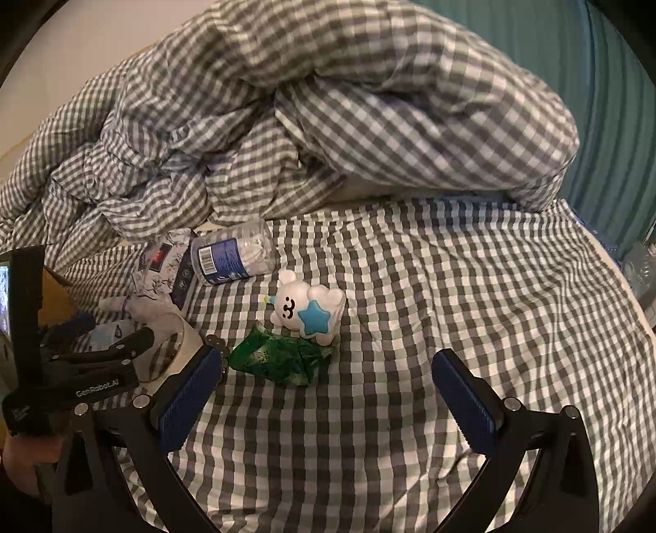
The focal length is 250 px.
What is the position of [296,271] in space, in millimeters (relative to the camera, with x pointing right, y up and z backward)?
(-36, 5, -285)

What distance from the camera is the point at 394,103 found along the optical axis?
17.2 centimetres

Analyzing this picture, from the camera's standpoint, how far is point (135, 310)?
0.234 meters

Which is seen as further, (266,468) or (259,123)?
(259,123)

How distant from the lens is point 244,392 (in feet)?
0.631

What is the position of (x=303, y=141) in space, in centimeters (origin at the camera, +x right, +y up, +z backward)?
(-2.8, 15.4, -26.2)

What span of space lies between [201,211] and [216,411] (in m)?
0.310

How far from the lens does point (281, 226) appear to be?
33.0 centimetres

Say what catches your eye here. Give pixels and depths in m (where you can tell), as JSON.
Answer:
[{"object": "teal curtain", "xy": [615, 103]}, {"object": "tape roll", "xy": [168, 349], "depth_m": 0.229}, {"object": "green wrapper", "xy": [283, 359], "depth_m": 0.183}]

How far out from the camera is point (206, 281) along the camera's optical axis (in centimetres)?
26.8

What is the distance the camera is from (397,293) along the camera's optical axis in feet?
0.793

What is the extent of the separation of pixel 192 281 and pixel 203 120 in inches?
8.33

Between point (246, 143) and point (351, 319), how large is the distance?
0.273 meters

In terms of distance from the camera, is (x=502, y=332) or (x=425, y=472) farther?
(x=502, y=332)

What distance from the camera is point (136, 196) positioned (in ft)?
1.183

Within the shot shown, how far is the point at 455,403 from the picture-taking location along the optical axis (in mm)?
82

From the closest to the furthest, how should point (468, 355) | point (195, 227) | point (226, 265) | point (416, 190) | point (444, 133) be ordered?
point (444, 133)
point (468, 355)
point (226, 265)
point (416, 190)
point (195, 227)

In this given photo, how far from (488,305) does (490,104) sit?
187 mm
